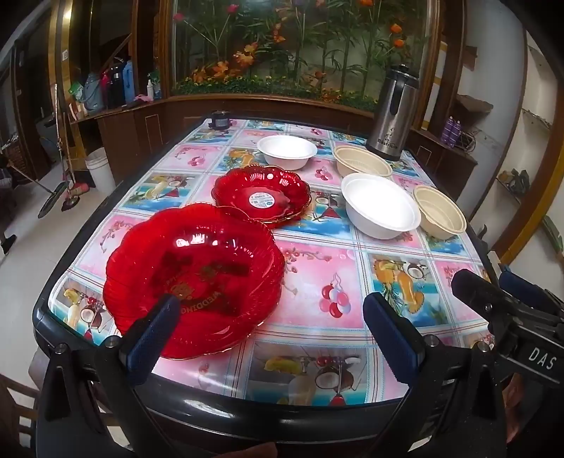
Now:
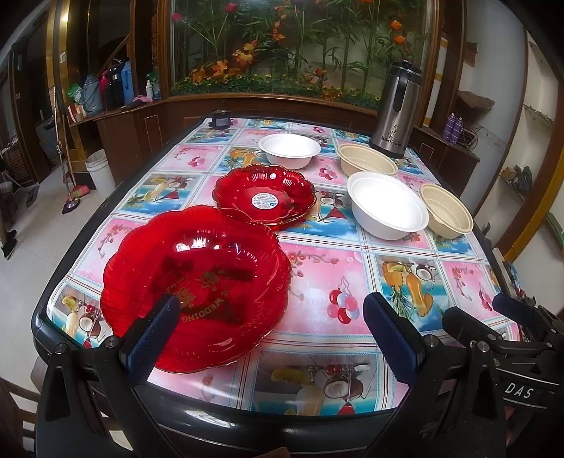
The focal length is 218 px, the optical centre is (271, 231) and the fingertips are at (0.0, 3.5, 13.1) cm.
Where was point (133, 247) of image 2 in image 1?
[135, 242]
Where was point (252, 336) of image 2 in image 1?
[246, 326]
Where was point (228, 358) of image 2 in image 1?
[224, 345]
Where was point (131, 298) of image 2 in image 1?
[132, 290]
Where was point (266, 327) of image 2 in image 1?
[260, 318]
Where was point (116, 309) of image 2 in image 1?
[117, 300]
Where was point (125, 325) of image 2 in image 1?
[126, 315]
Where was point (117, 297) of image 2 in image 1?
[118, 289]
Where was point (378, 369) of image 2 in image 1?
[368, 362]
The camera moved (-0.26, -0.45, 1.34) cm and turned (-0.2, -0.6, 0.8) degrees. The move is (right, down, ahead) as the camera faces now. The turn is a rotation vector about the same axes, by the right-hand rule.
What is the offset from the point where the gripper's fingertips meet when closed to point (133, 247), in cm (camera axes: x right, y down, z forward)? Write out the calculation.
Match in image 1: (135, 242)
Lens distortion: too large to triangulate
Estimated depth ≈ 23.1 cm
Right of the camera ≈ -17.0 cm
Down from the camera ≈ 2.1 cm
Offset = (right, down, depth) − fingertips = (-17.0, 2.1, 23.1) − (0.0, 3.5, 13.1) = (-17.0, -1.4, 10.0) cm
If I closed now, would that point be between the fingertips? no
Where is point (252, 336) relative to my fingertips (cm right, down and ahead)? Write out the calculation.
Match in image 1: (246, 326)
Lens distortion: too large to triangulate
Estimated depth ≈ 16.5 cm
Right of the camera ≈ -1.5 cm
Down from the camera ≈ 8.7 cm
Offset = (right, down, depth) − fingertips = (-1.5, 8.7, 16.5) − (0.0, 3.5, 13.1) = (-1.5, 5.2, 3.4) cm
If I closed now, would that point be between the fingertips? no
